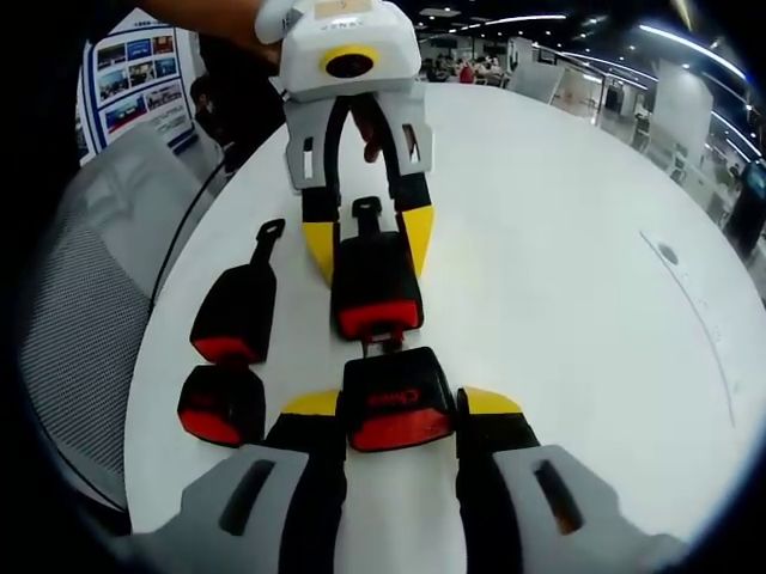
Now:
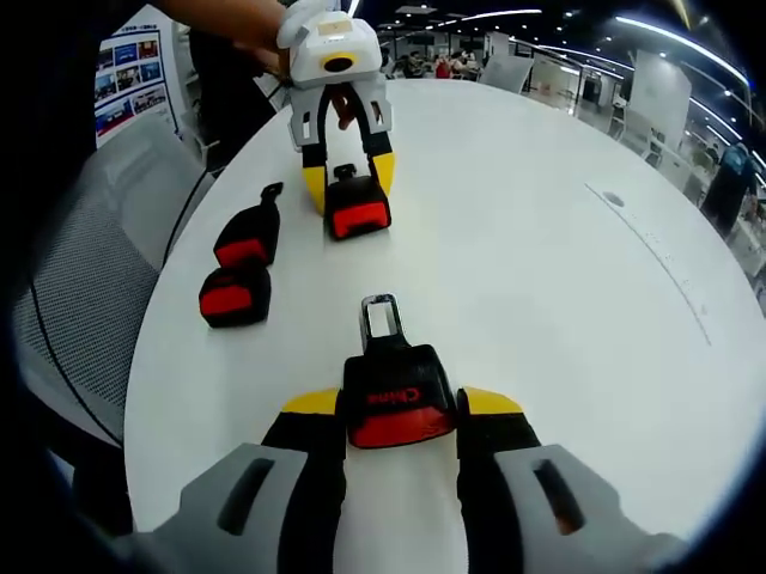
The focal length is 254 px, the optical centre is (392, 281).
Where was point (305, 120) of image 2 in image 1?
[307, 149]
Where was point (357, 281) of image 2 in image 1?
hidden
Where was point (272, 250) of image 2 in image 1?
[263, 342]
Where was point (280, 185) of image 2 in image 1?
[281, 225]
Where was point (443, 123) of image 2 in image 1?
[480, 141]
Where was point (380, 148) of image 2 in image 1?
[413, 199]
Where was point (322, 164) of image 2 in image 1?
[331, 216]
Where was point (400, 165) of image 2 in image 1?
[434, 203]
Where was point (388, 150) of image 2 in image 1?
[425, 201]
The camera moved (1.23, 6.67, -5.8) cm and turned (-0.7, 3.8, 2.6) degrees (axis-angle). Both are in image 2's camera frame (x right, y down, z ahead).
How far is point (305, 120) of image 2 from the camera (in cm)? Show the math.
Match in image 1: (307, 149)
Lens distortion: too large to triangulate
Depth by eye ≈ 19.4 cm
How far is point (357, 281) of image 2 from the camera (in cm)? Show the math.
Match in image 1: hidden, so can't triangulate
Depth by eye ≈ 17.9 cm
